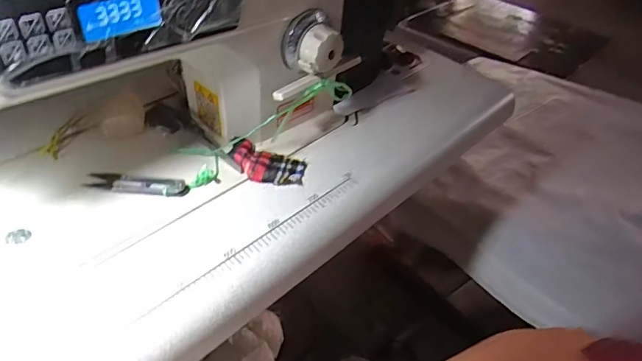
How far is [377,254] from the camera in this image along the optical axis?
3.631 feet

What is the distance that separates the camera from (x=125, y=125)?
1.602ft

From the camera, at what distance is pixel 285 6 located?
16.65 inches

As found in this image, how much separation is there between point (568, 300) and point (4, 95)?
63.0cm

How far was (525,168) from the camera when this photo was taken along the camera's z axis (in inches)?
27.62

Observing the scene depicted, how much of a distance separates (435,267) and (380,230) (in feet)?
0.540

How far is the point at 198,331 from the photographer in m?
0.354

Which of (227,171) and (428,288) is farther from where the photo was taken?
(428,288)

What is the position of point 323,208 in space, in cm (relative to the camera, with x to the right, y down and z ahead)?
(0.2, 2.6, 44.1)

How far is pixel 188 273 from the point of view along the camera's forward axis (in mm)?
383

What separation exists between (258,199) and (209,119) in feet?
0.381

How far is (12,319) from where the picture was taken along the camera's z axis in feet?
1.114

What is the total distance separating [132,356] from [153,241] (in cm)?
10.5

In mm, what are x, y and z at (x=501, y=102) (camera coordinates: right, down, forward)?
(230, -100, 591)

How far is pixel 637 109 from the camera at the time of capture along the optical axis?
0.689 meters

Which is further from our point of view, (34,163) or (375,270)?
(375,270)

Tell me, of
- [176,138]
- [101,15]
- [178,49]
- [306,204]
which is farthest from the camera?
[176,138]

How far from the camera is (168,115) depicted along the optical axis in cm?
51.6

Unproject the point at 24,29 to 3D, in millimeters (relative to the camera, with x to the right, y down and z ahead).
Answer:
(-184, -93, 287)

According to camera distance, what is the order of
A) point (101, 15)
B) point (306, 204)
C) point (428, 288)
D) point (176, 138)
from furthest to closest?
point (428, 288) → point (176, 138) → point (306, 204) → point (101, 15)

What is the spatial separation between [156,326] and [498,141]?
0.600 metres

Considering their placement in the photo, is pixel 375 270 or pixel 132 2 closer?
pixel 132 2

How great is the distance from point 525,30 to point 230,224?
1.469 metres
